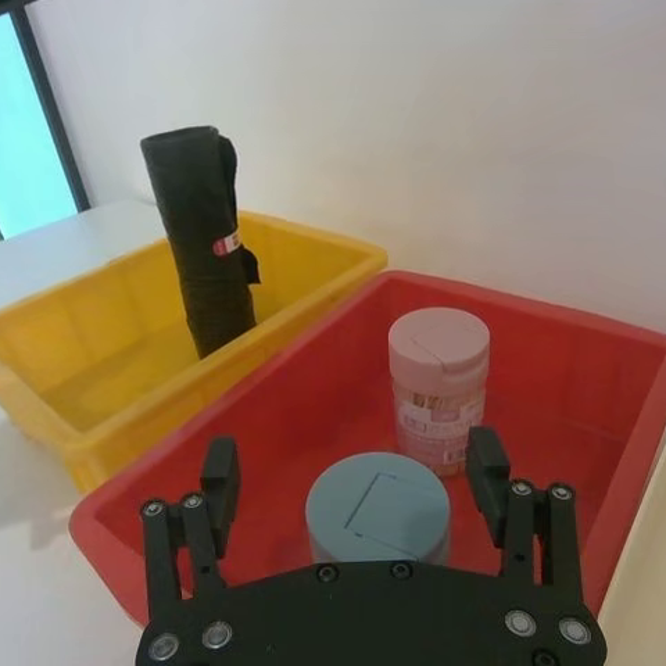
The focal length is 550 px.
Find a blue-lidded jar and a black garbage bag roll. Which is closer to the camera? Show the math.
Blue-lidded jar: at (376, 507), depth ≈ 18.3 cm
Black garbage bag roll: at (200, 236), depth ≈ 34.4 cm
Depths: 18.3 < 34.4
Answer: blue-lidded jar
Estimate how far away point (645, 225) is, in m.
0.321
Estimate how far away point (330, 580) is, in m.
0.112
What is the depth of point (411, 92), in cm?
38.3
